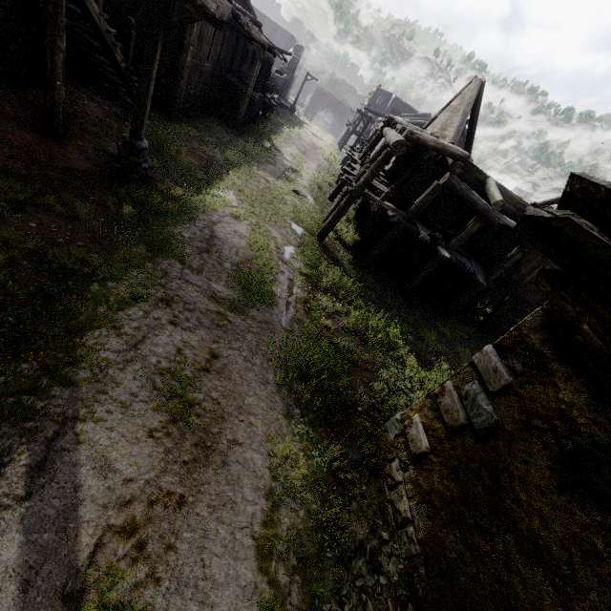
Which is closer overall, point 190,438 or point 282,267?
point 190,438

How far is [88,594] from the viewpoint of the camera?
9.18ft

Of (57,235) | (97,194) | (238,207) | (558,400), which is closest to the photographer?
(558,400)

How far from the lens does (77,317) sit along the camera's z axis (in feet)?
16.2

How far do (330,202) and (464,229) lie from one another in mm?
8903

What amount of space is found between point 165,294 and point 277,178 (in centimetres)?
1265

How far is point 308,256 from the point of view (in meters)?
11.4

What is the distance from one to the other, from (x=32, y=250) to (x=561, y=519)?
857 centimetres

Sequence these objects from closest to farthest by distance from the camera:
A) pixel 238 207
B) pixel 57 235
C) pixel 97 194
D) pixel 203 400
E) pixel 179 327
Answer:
pixel 203 400, pixel 179 327, pixel 57 235, pixel 97 194, pixel 238 207

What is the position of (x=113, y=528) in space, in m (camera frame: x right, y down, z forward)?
(-2.02, 2.34, 3.21)

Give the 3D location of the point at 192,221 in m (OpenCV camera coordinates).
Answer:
(-3.34, -2.47, 9.02)

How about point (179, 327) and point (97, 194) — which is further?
point (97, 194)

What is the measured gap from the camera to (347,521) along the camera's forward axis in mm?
4711

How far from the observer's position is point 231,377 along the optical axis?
5508 millimetres

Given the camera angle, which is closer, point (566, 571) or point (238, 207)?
point (566, 571)

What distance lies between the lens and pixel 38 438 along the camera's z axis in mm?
3455

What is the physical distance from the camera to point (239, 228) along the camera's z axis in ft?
33.4

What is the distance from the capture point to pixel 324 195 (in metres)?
19.9

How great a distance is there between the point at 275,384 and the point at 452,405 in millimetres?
3106

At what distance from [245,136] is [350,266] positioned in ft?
41.8

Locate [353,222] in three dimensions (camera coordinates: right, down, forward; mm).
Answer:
(2875, -4925, 18219)

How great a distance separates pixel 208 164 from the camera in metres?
13.5

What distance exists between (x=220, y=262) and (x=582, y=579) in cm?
812
